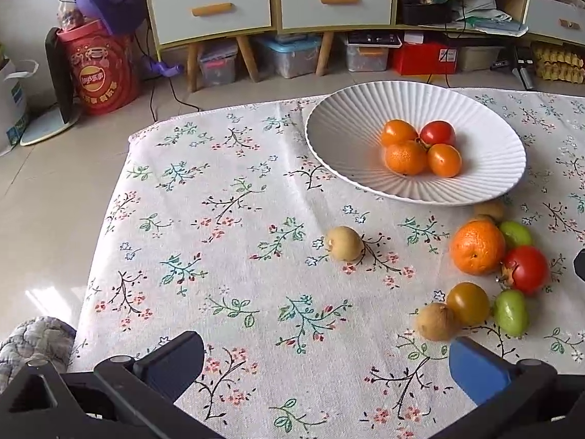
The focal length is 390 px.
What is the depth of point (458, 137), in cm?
37.4
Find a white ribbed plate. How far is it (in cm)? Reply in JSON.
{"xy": [345, 125], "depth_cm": 37.2}
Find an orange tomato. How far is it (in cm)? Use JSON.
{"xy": [396, 132], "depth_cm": 35.5}
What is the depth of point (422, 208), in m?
0.332
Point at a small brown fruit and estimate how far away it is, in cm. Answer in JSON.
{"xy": [436, 323], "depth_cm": 23.5}
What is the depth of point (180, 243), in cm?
30.6
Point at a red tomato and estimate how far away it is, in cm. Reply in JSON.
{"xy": [525, 269], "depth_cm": 25.2}
